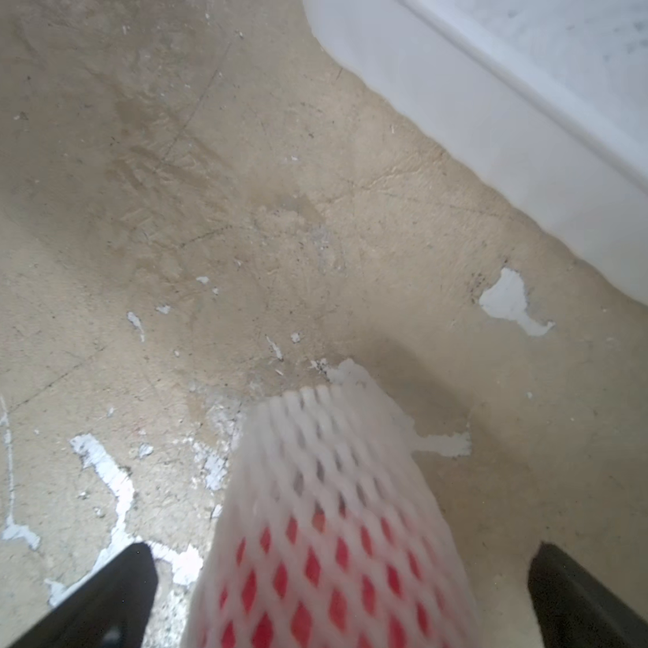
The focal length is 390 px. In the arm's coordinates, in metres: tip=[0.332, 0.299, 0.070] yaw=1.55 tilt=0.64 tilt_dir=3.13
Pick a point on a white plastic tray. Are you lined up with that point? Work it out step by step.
White plastic tray: pixel (568, 181)
Going straight down, the gripper lands at: (344, 513)
Offset right in the image ≈ 0.071 m
Offset up in the image ≈ 0.103 m
Image right, in the arm's axes = (cos(yaw), sin(yaw)) = (cos(1.55), sin(1.55)) = (0.021, 1.000)
Image up, in the arm's axes = (-sin(yaw), cos(yaw)) = (-1.000, 0.021)
Move = offset right · image right + offset up · image up = 0.071 · (0.021, 1.000) + 0.103 · (-1.000, 0.021) = (-0.102, 0.073) m
Goal = tip + move = (0.332, 0.299) + (-0.102, 0.073) = (0.230, 0.372) m
Length of the move = √((-0.102)² + 0.073²) = 0.125 m
Lined up (within 0.02 m)? 0.125 ≥ 0.02, so no
